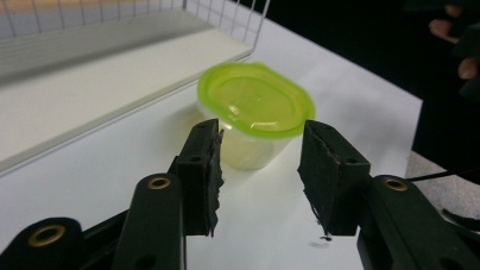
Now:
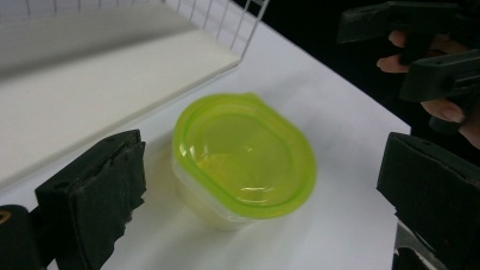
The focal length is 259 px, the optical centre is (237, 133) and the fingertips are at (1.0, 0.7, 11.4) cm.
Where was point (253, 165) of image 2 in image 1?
[262, 109]
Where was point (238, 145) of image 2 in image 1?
[249, 97]
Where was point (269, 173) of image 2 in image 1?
[275, 113]
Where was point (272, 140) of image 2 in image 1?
[277, 94]
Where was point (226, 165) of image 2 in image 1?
[240, 109]
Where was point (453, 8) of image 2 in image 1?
out of view
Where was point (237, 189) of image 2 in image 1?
[250, 122]
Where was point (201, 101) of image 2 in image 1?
[218, 67]
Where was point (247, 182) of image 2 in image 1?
[258, 119]
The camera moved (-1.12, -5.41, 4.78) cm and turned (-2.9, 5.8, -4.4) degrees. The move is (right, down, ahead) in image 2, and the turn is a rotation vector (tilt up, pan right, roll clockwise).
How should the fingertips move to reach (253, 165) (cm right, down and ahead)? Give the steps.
In image 1: (262, 109)
Lens distortion: small
With the camera's turn undone = (262, 109) rotated by (2.9, -5.8, 4.4) degrees = (238, 97)
Shift in y = 97 - 165 = -68 px
Pixels from centre = 97 - 133 = -36 px
Depth = (focal length · move down - pixels from centre · move ahead) / shift = (259 · (-5.41) - (-36) · 4.78) / (-68) = (-1401.19 - (-172.08)) / (-68) = -1229.11 / (-68) = 18.1 cm
Right of the camera = (x - centre x) · depth / focal length = (253 - 237) · 18.1 / 259 = 1.1 cm
Down from the camera = (y - centre y) · depth / focal length = (165 - 133) · 18.1 / 259 = 2.2 cm
Offset = (right, down, depth) - fingertips = (1.1, 2.2, 18.1) - (1.0, 0.7, 11.4) = (0.1, 1.5, 6.7) cm
Is that point where the fingertips would close? no
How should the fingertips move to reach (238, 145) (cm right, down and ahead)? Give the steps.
In image 1: (249, 97)
Lens distortion: small
With the camera's turn undone = (249, 97) rotated by (2.9, -5.8, 4.4) degrees = (226, 84)
Shift in y = 84 - 145 = -61 px
Pixels from centre = 84 - 133 = -49 px
Depth = (focal length · move down - pixels from centre · move ahead) / shift = (259 · (-5.41) - (-49) · 4.78) / (-61) = (-1401.19 - (-234.22)) / (-61) = -1166.97 / (-61) = 19.1 cm
Right of the camera = (x - centre x) · depth / focal length = (238 - 237) · 19.1 / 259 = 0.1 cm
Down from the camera = (y - centre y) · depth / focal length = (145 - 133) · 19.1 / 259 = 0.9 cm
Offset = (right, down, depth) - fingertips = (0.1, 0.9, 19.1) - (1.0, 0.7, 11.4) = (-0.9, 0.2, 7.7) cm
Is that point where the fingertips would close? no
